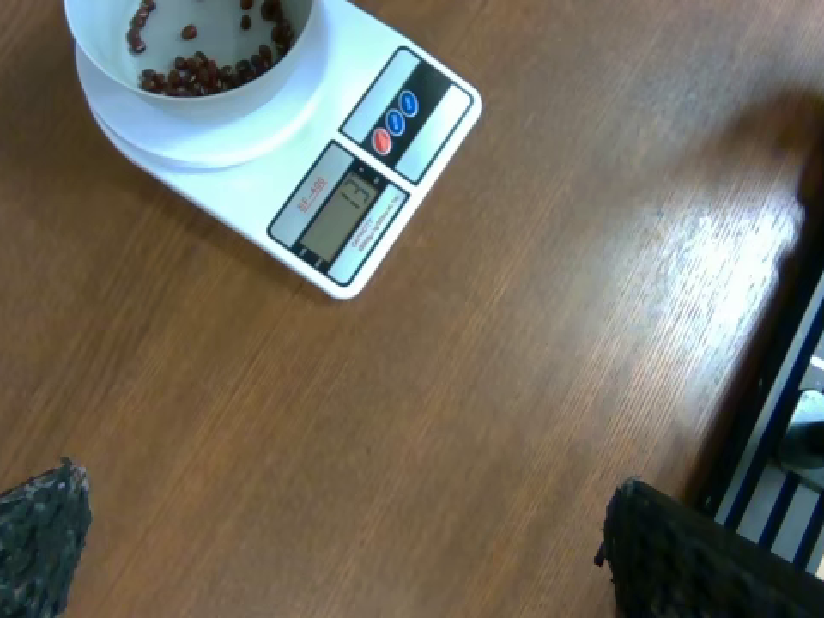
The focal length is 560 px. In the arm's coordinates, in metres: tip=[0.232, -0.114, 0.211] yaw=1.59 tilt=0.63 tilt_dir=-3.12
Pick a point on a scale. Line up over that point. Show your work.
Scale: at (311, 172)
Where the gripper would land: (352, 439)
Gap right in the picture ≈ -0.024 m
Gap up in the picture ≈ 0.149 m
Picture right, in the arm's axes = (cos(yaw), sin(yaw)) = (cos(1.59), sin(1.59)) = (-0.019, 1.000)
Picture up, in the arm's axes = (-sin(yaw), cos(yaw)) = (-1.000, -0.019)
Move = gap right · picture right + gap up · picture up = -0.024 · (-0.019, 1.000) + 0.149 · (-1.000, -0.019) = (-0.149, -0.027) m
Target = tip + move = (0.232, -0.114) + (-0.149, -0.027) = (0.083, -0.141) m
Length of the move = √((-0.149)² + (-0.027)²) = 0.151 m
Lined up before moving (within 0.02 m)? 0.151 ≥ 0.02, so no
